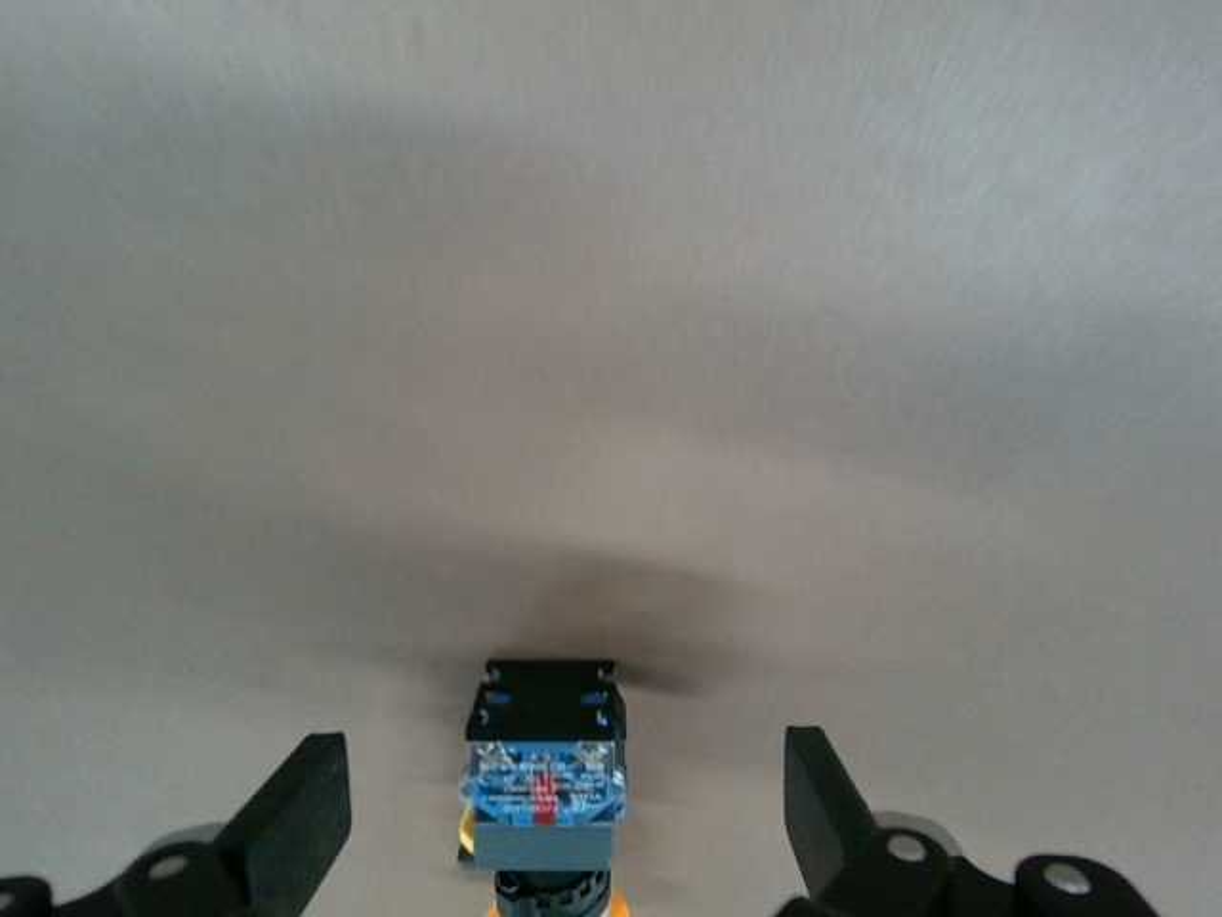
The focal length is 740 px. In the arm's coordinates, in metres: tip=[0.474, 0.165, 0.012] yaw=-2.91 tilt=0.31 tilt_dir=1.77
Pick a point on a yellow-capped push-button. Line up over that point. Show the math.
Yellow-capped push-button: at (543, 774)
Where the gripper would land: (570, 746)
Error right in the picture ≈ -0.006 m
Error up in the picture ≈ -0.003 m
Picture right, in the arm's axes = (cos(yaw), sin(yaw)) = (cos(-2.91), sin(-2.91)) = (-0.973, -0.230)
Picture up, in the arm's axes = (-sin(yaw), cos(yaw)) = (0.230, -0.973)
Move = error right × picture right + error up × picture up = -0.006 × (-0.973, -0.230) + (-0.003) × (0.230, -0.973) = (0.005, 0.004) m
New position = tip + move = (0.474, 0.165) + (0.005, 0.004) = (0.479, 0.169) m
Length of the move = √(0.005² + 0.004²) = 0.006 m
Lined up before the move (within 0.02 m)? 0.006 < 0.02, so yes
